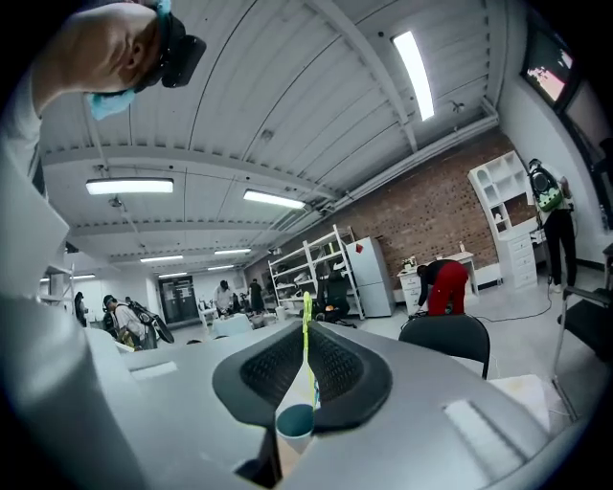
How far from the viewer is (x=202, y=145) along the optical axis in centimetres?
131.4

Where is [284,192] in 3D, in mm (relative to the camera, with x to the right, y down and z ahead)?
(-452, -1130, 2832)

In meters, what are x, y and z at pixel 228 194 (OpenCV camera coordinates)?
(-1.432, -0.975, 2.369)

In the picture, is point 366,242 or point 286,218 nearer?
point 366,242

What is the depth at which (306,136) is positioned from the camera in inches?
65.59

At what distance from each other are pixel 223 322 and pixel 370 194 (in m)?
4.08

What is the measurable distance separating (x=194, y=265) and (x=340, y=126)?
240.76 inches

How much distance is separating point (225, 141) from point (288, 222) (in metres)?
2.53

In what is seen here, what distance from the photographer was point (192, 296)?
482.4 centimetres

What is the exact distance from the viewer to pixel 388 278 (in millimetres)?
2591

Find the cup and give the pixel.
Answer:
[294, 422]

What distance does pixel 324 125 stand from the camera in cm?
153.9

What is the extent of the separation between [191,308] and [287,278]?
4.27 metres

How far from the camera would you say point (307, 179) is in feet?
8.56

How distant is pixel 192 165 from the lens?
4.403 feet

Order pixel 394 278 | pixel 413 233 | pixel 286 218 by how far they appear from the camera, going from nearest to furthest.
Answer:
pixel 413 233 → pixel 394 278 → pixel 286 218

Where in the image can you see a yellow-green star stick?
(305, 321)

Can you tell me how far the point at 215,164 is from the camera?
1.50 meters

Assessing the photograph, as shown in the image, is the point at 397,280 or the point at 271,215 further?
the point at 271,215
